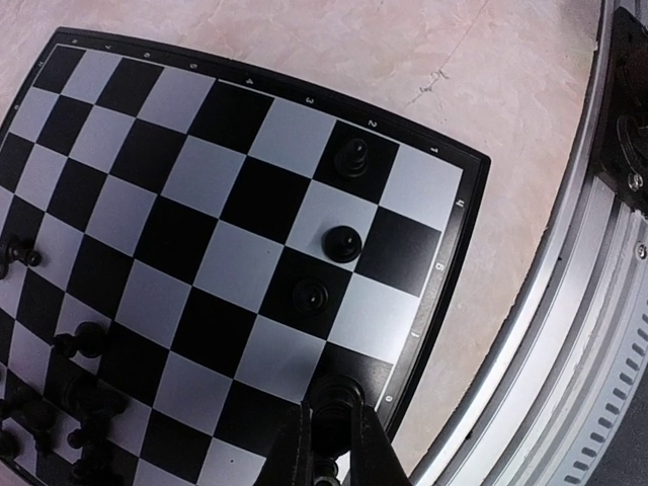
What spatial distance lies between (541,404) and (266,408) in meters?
0.153

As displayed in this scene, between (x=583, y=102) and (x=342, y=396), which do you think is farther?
(x=583, y=102)

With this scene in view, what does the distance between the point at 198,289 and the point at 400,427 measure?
119 mm

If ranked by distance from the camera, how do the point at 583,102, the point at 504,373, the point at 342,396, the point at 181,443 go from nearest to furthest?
1. the point at 342,396
2. the point at 181,443
3. the point at 504,373
4. the point at 583,102

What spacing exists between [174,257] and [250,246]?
0.035m

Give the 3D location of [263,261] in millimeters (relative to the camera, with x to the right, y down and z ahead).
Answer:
(-26, 8, 152)

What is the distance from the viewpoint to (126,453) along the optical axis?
139 mm

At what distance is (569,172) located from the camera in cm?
18.2

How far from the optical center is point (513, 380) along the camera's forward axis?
167mm

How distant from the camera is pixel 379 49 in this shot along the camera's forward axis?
0.600 feet

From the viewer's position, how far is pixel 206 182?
0.505ft

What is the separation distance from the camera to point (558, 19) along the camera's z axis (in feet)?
0.641

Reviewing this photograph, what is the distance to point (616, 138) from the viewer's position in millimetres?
174

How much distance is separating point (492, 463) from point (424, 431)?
5.1 cm

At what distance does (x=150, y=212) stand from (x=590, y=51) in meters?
0.319

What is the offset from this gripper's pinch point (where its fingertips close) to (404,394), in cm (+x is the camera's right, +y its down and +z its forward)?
(3.4, 1.7, 5.4)

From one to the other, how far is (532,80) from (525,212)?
0.090m

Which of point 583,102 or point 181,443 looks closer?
point 181,443

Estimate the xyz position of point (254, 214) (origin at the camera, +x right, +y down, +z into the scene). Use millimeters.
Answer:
(-31, -13, 154)

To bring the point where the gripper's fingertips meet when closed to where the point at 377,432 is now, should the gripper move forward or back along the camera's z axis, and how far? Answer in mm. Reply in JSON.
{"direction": "back", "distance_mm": 19}

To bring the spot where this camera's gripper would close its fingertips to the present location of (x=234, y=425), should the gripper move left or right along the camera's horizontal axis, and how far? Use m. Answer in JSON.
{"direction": "left", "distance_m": 0.042}

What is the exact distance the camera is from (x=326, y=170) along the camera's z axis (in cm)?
15.7

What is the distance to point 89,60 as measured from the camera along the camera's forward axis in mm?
159

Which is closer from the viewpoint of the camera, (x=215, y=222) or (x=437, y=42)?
(x=215, y=222)

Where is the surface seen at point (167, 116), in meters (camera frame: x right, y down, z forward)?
(-0.077, -0.062, 0.157)

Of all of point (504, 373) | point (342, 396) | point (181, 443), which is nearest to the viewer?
point (342, 396)

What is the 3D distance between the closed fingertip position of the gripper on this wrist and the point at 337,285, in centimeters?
6.7
